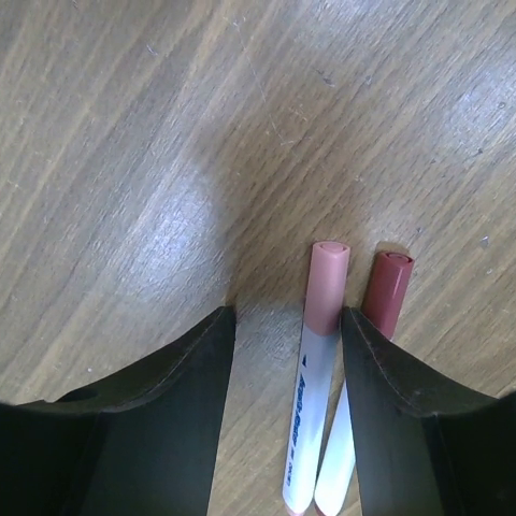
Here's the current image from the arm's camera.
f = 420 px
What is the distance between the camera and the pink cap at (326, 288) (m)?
0.141 metres.
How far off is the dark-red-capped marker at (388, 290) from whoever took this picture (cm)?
14.2 centimetres.
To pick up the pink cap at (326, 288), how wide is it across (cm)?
1.3 centimetres.
